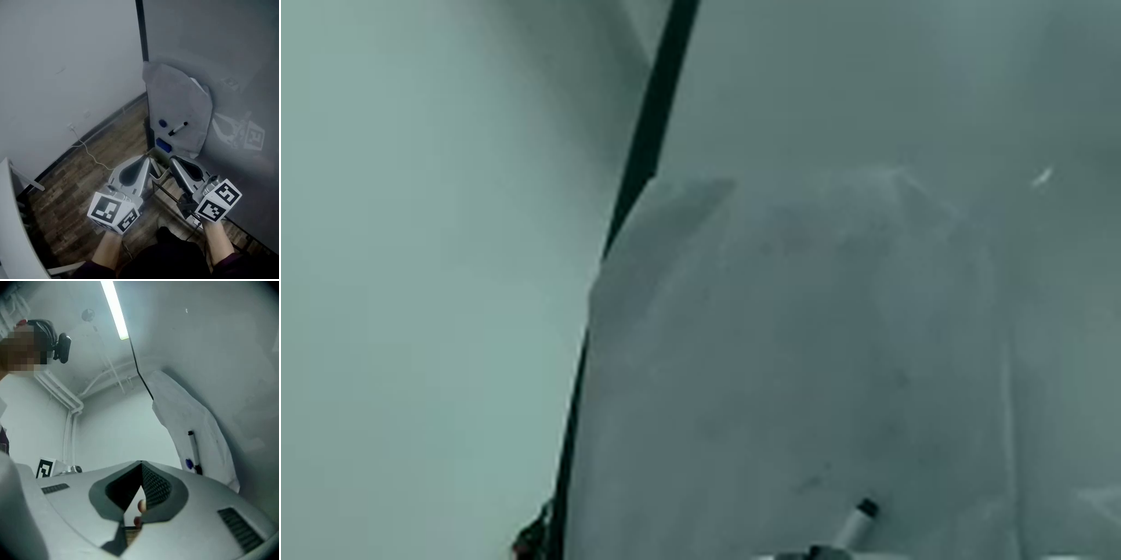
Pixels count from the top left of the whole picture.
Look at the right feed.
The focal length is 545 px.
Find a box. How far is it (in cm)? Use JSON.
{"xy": [811, 352], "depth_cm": 26.2}
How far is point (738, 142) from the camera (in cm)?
32.4
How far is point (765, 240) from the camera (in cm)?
28.0
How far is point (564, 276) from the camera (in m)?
2.38
